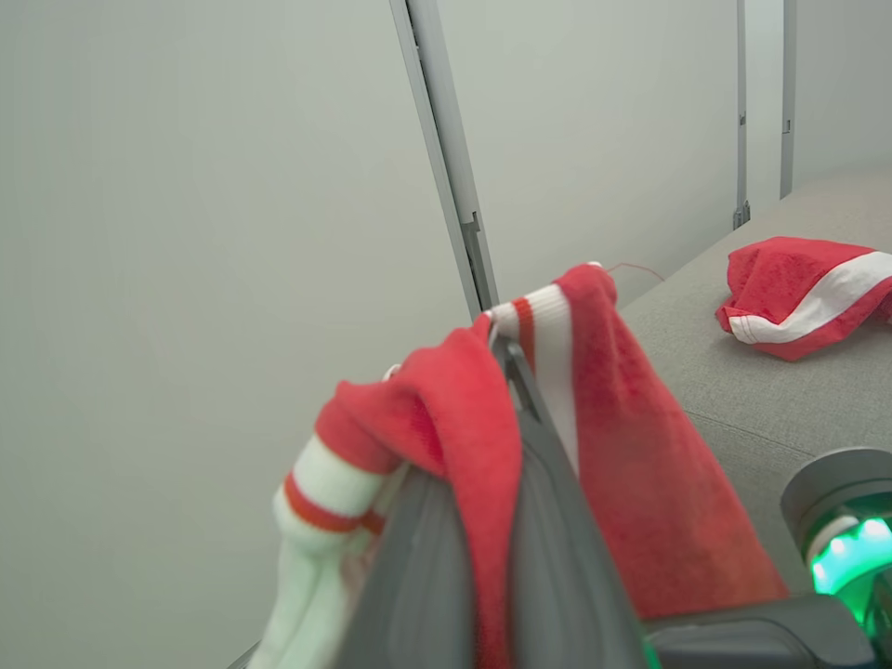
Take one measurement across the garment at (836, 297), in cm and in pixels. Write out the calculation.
Real size ≈ 10.0 cm
Endpoints: (829, 344), (845, 245)
Size in the image = √((845 − 829)² + (344 − 245)²) = 100 px
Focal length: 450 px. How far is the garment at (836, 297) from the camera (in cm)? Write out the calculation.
Depth = focal length × real size / size in the image = 450 × 10.0 / 100 = 45.0 cm
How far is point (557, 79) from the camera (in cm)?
82.9
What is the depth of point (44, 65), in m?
0.378
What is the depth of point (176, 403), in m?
0.497
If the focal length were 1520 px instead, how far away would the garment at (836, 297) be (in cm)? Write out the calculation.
Depth = focal length × real size / size in the image = 1520 × 10.0 / 100 = 152.0 cm
